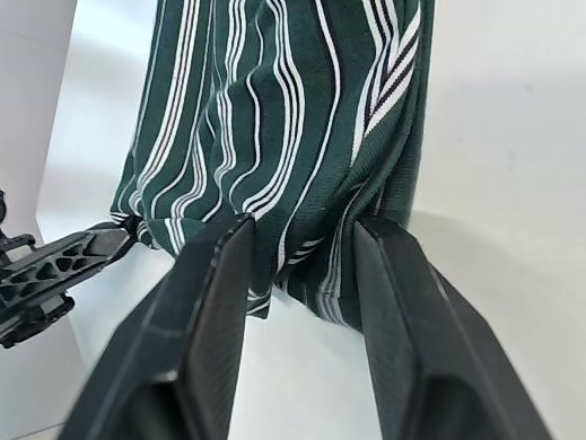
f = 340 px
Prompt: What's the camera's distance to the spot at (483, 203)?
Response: Somewhere near 83 millimetres.

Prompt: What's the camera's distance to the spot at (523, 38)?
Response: Somewhere near 80 millimetres.

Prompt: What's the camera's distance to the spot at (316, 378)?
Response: Somewhere near 112 millimetres.

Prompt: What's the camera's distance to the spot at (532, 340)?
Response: Somewhere near 75 millimetres.

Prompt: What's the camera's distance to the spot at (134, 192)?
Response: Somewhere near 233 millimetres.

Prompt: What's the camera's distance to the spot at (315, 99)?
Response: Somewhere near 113 millimetres.

